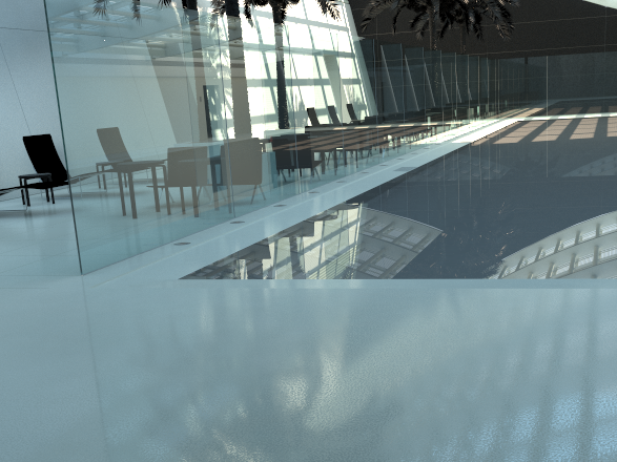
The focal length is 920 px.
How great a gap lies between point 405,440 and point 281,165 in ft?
35.0

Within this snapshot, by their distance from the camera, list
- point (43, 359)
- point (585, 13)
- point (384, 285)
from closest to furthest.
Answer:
point (43, 359), point (384, 285), point (585, 13)

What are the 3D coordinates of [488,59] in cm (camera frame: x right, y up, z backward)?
(751, 707, -3926)

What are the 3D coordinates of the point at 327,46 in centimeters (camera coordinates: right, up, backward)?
(35, 327, -1708)

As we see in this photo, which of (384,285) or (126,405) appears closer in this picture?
(126,405)

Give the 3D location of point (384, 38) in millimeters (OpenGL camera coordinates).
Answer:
(3667, 9161, -45633)

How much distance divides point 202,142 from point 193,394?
7077 millimetres

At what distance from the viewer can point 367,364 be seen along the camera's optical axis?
5.38m

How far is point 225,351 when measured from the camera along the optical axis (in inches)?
232

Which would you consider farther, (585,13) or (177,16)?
(585,13)

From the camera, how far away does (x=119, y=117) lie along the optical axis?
9841mm

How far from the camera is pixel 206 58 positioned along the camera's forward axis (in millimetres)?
12000

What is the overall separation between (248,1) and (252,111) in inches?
598

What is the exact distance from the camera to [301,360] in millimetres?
5560

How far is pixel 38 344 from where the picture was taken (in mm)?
6389

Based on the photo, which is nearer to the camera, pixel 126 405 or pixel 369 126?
pixel 126 405

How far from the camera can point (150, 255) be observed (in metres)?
9.99

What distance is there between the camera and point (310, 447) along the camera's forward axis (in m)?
4.12

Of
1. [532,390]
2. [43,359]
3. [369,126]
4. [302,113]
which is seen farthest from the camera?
[369,126]

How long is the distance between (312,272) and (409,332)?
2.68m

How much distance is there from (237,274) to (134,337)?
246cm

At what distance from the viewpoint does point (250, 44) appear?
1347 cm

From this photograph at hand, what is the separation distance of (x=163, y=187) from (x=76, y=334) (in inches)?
169
